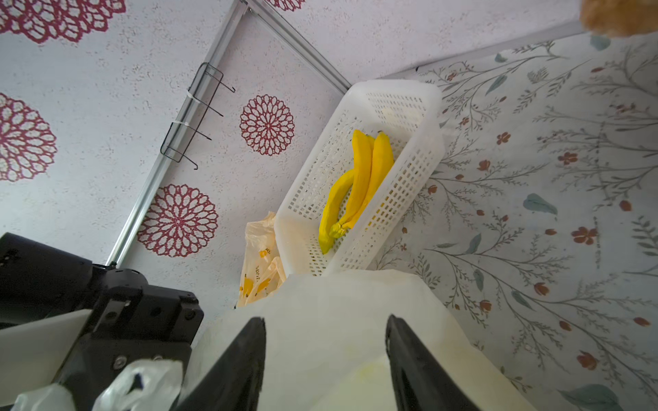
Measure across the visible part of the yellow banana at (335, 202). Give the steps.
Physical span ≈ 16.7 cm
Opposite edges: (321, 249), (345, 172)
Span in pixels = √((345 - 321)² + (249 - 172)²) = 81 px
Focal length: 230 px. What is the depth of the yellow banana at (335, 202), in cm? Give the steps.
Distance from the camera = focal length · physical span / span in pixels = 230 · 16.7 / 81 = 47.4 cm
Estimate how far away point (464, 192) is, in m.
0.323
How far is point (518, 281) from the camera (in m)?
0.242
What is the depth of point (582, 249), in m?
0.215
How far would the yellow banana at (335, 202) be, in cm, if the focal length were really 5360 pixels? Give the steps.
Distance from the camera = focal length · physical span / span in pixels = 5360 · 16.7 / 81 = 1105.1 cm
